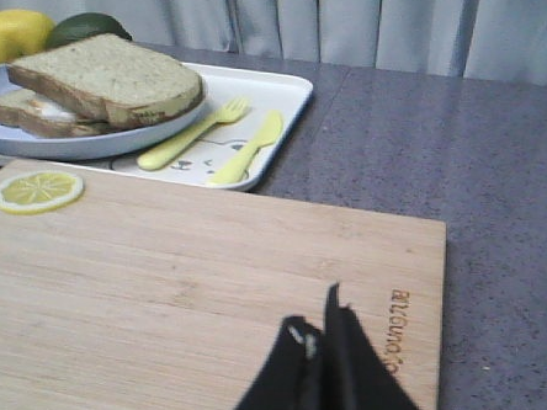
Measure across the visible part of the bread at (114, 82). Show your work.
True span ~ 14.3 cm
Endpoints: (38, 53), (189, 110)
Span in pixels = sqrt((189 - 38)**2 + (110 - 53)**2) = 161 px
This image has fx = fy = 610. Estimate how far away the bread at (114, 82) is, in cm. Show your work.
Distance = focal length * true span / span in pixels = 610 * 14.3 / 161 = 54.2 cm
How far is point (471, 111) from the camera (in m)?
0.645
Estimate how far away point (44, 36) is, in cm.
67.0
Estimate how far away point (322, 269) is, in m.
0.368
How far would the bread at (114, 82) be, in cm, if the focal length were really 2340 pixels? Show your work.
Distance = focal length * true span / span in pixels = 2340 * 14.3 / 161 = 207.8 cm
